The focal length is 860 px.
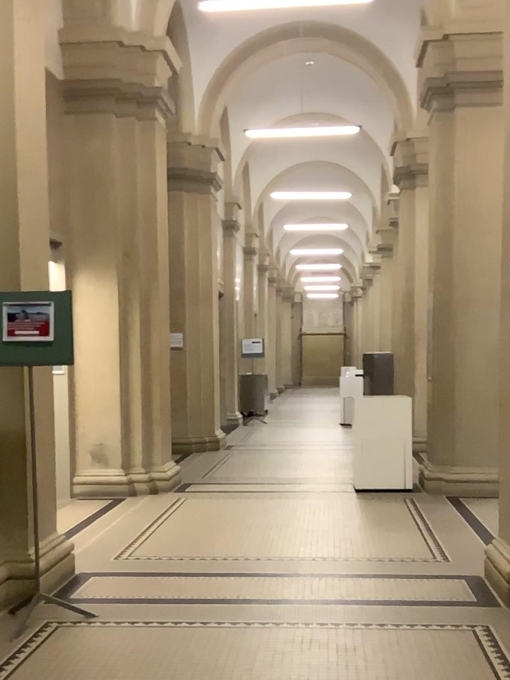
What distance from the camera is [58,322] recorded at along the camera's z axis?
4708mm

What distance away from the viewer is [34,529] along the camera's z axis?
4.73m

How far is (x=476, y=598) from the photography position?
4784 mm

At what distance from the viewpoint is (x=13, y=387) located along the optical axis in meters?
4.73

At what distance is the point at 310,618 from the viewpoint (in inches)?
178

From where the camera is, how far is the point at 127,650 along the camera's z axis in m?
4.11

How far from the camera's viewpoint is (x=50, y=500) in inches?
192
